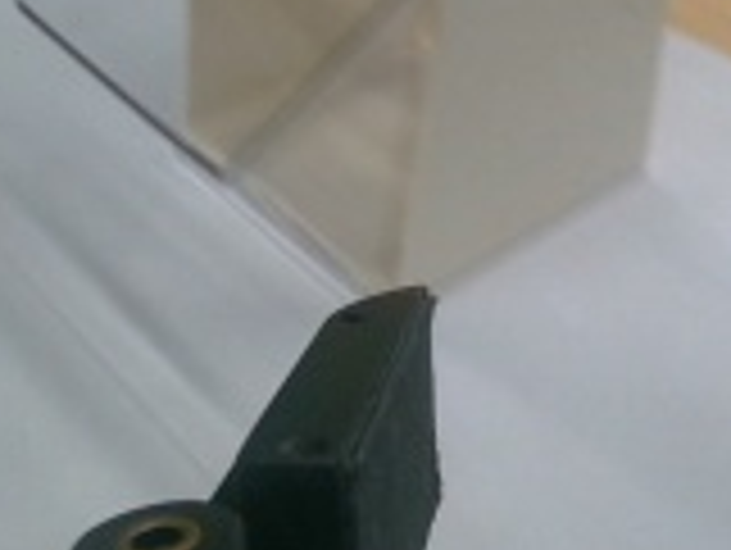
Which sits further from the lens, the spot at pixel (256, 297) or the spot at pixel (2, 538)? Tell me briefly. The spot at pixel (256, 297), I'd say.
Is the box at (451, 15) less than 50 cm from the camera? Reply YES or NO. YES
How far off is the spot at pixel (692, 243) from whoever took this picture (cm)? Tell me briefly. 34.4 cm.
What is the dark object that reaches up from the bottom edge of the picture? A black gripper finger
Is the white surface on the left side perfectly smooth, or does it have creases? It has some soft creases running across it.
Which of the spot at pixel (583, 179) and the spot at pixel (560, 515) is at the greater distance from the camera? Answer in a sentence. The spot at pixel (583, 179) is farther.
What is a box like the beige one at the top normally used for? It is normally used for holding or storing things.
